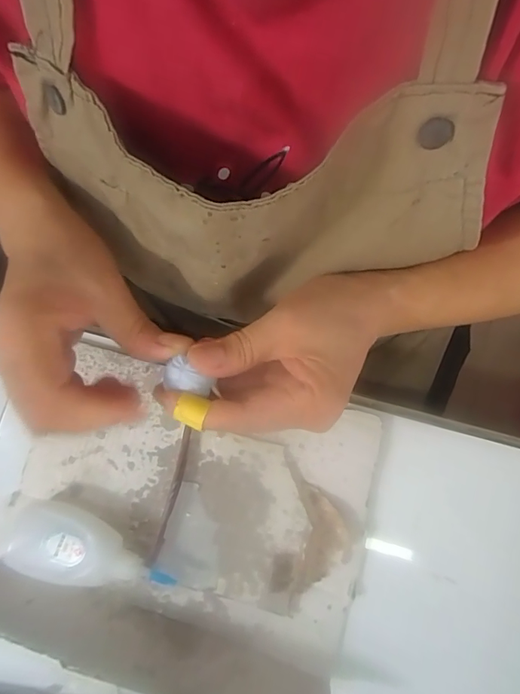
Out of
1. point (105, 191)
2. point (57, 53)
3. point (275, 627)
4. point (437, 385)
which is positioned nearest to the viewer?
point (57, 53)

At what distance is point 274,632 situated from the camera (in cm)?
28.3

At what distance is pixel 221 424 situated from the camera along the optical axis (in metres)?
0.21

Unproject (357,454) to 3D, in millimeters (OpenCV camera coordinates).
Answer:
(65, 71, 297)

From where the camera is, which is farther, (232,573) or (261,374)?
(232,573)

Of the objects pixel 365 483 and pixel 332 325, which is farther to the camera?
pixel 365 483

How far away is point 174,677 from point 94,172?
27.6cm

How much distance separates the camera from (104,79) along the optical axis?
0.20m

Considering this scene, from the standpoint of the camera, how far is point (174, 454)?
0.31 m

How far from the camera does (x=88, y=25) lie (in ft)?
0.60

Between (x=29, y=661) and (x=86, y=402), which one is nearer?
(x=86, y=402)

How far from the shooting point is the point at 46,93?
0.693 ft

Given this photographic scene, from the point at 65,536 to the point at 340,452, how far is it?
180 mm

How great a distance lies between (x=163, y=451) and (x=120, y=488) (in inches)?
1.49

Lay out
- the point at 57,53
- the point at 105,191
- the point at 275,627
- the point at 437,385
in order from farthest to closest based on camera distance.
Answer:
the point at 437,385
the point at 275,627
the point at 105,191
the point at 57,53

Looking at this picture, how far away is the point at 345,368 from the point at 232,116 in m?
0.13

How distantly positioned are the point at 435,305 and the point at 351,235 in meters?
0.07

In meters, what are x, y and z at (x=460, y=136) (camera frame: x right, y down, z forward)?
(0.080, -0.084, 0.177)

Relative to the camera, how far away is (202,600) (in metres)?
0.29

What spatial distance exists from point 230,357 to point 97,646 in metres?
0.19

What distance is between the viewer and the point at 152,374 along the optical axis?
31.4cm

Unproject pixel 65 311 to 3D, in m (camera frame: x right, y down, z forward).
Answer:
(-0.090, -0.017, 0.207)

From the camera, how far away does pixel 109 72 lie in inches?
7.62
